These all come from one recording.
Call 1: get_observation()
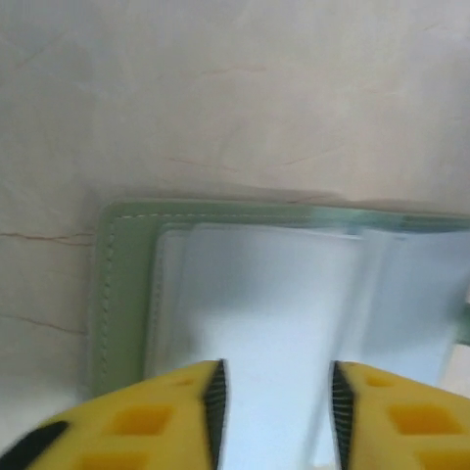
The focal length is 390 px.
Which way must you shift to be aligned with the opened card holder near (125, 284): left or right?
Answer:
left
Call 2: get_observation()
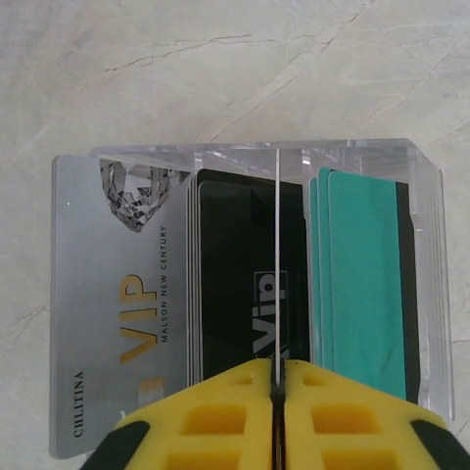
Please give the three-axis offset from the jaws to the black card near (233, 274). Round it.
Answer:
left by 1cm / up by 1cm / forward by 3cm
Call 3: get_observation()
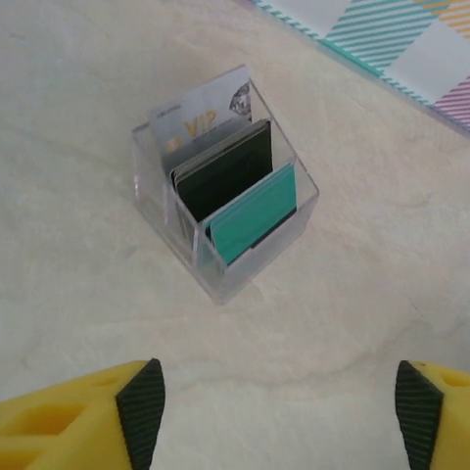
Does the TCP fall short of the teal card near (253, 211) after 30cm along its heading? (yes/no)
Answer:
no
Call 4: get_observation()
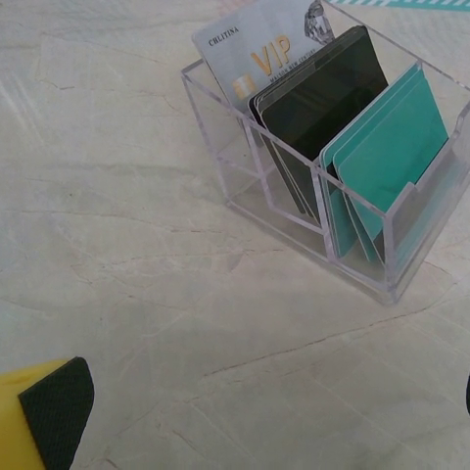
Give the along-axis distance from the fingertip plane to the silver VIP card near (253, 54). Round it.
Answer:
about 12cm
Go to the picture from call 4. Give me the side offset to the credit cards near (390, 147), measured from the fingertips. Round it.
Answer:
right by 5cm
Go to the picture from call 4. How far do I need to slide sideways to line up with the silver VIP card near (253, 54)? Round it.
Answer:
left by 1cm
